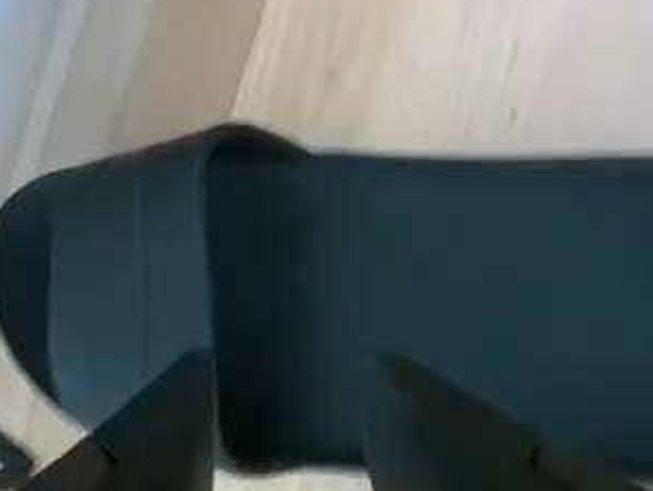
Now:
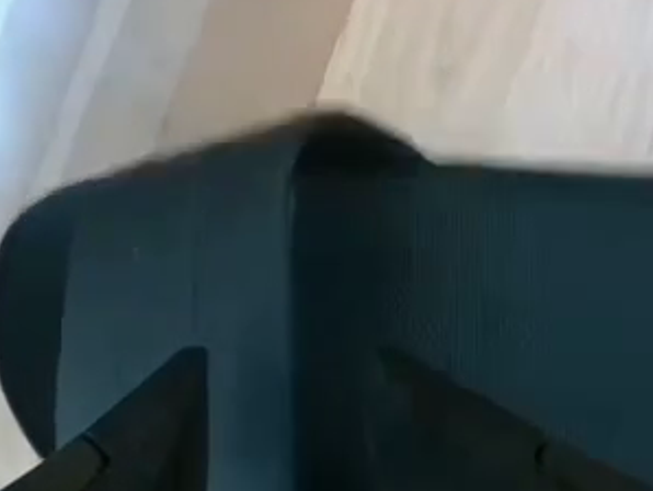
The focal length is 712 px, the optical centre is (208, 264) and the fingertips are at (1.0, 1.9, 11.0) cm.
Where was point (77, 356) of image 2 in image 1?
[67, 327]
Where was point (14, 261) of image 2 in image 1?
[4, 244]
